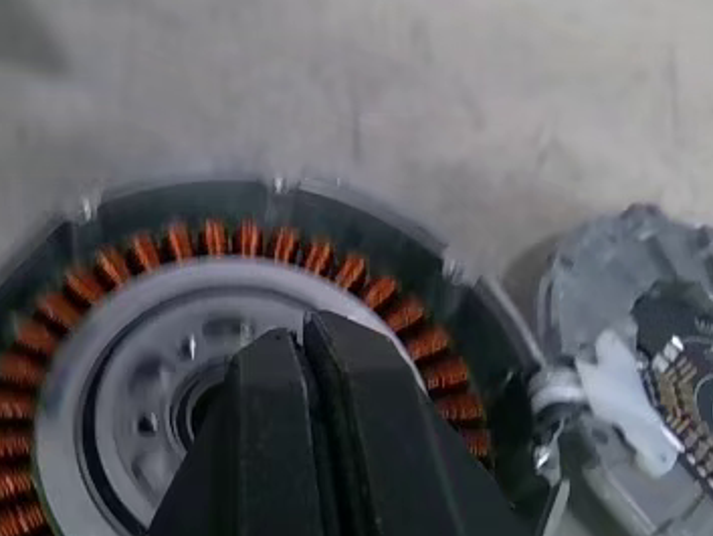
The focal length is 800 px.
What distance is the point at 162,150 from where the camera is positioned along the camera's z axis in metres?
0.180

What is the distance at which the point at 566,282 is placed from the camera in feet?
0.496

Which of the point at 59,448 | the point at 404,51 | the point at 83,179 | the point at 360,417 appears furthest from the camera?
the point at 404,51

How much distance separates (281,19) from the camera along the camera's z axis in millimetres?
213

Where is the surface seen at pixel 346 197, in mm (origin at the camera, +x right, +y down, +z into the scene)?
(-2, -13, 148)

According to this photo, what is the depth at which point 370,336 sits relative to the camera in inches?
3.44

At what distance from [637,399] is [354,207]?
0.057 m

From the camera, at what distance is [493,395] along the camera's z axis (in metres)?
0.139

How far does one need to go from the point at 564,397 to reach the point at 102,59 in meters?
0.133

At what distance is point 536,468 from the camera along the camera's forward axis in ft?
0.420

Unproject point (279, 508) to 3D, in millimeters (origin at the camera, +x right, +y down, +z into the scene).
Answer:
(-6, 19, 63)

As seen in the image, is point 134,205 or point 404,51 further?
point 404,51

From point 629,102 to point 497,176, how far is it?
50 millimetres

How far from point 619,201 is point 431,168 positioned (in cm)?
4.6

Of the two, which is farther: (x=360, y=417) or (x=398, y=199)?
(x=398, y=199)

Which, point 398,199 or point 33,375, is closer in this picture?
point 33,375

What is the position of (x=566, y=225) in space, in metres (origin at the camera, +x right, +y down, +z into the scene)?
(0.048, -0.010, 0.194)

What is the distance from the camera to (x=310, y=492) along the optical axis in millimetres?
65

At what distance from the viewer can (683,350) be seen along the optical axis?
16.0cm

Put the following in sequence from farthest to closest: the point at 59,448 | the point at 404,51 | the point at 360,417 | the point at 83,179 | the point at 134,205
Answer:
the point at 404,51, the point at 83,179, the point at 134,205, the point at 59,448, the point at 360,417

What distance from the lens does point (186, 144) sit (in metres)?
0.182

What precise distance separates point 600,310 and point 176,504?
10.3cm

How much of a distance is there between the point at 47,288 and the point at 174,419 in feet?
0.107
